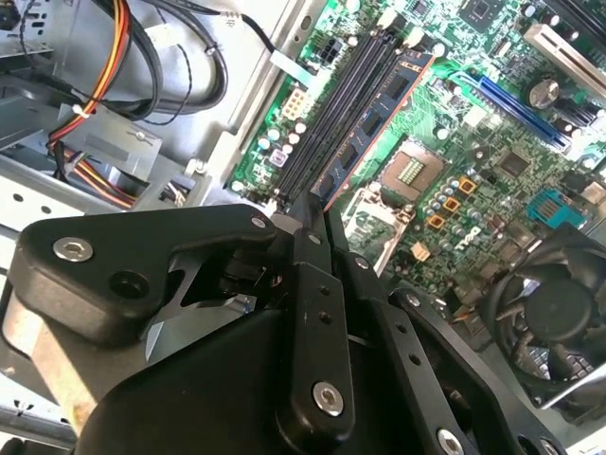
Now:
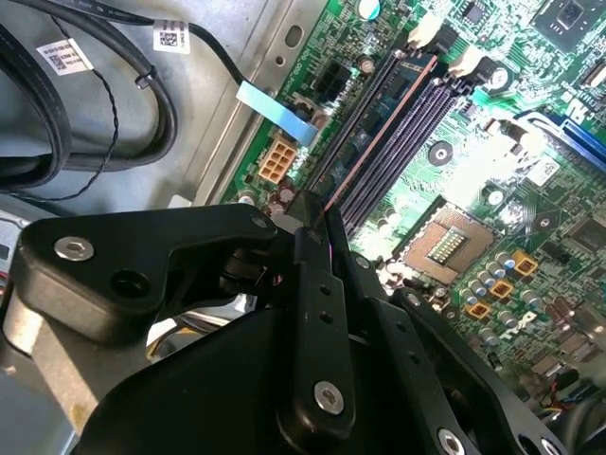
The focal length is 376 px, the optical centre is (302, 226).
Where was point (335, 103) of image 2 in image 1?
[332, 66]
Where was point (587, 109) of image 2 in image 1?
[500, 72]
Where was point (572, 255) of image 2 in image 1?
[500, 180]
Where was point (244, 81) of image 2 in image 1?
[275, 50]
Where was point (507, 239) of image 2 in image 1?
[453, 167]
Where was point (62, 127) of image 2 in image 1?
[160, 79]
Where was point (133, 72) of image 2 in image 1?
[203, 45]
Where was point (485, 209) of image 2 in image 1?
[436, 143]
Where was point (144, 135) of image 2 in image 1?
[205, 89]
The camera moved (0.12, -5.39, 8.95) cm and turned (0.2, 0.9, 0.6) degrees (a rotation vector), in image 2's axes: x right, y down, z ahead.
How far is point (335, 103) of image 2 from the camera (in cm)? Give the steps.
Match in image 1: (332, 66)
Lens distortion: small
Without the rotation = (332, 66) rotated by (-0.2, -0.9, -0.6) degrees = (324, 67)
Parallax in y = 67 - 103 = -36 px
Pixels from centre = 67 - 226 = -159 px
Depth = (focal length * move down - pixels from centre * move ahead) / parallax = (376 * (-5.39) - (-159) * 8.95) / (-36) = (-2026.64 - (-1423.05)) / (-36) = -603.59 / (-36) = 16.8 cm
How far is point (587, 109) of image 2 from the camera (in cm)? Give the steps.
Match in image 1: (500, 72)
Lens distortion: small
Without the rotation = (500, 72) rotated by (-0.2, -0.9, -0.6) degrees = (491, 73)
Parallax in x = 491 - 587 = -96 px
Pixels from centre = 491 - 302 = 189 px
Depth = (focal length * move right - pixels from centre * move ahead) / parallax = (376 * 0.12 - 189 * 8.95) / (-96) = (45.12 - 1691.55) / (-96) = -1646.43 / (-96) = 17.2 cm
